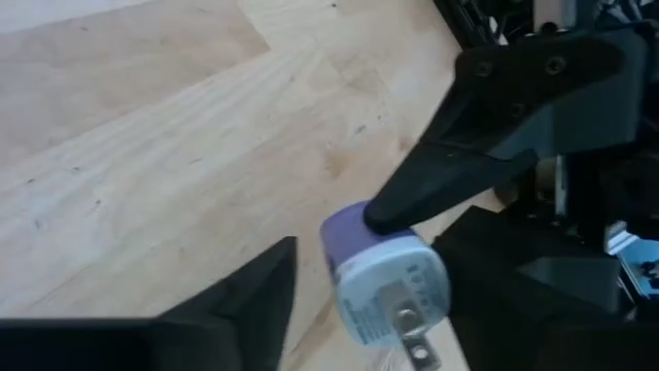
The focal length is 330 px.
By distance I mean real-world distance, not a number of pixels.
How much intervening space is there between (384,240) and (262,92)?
147 millimetres

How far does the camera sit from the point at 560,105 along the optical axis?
0.303 feet

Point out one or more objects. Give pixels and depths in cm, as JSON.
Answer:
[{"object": "purple charger", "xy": [383, 285], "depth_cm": 8.5}]

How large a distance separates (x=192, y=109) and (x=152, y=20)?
5.1 centimetres

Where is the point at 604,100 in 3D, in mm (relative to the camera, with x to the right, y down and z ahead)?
(74, -24, 89)

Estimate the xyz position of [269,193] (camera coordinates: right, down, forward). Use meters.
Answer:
(-0.035, 0.002, 0.186)

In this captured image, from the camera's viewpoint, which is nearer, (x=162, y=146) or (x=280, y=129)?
(x=162, y=146)

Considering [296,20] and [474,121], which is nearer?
[474,121]

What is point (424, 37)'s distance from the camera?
35.8cm

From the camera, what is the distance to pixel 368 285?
0.084 meters

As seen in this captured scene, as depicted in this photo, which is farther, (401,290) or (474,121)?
(474,121)

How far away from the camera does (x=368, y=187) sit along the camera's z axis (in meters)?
0.236

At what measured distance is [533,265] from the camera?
0.110 metres

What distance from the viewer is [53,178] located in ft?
0.420

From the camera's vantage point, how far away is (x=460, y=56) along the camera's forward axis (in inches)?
4.99

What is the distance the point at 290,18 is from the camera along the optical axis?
0.779 feet

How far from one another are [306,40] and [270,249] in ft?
0.632

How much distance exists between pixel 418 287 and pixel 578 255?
6.5 cm
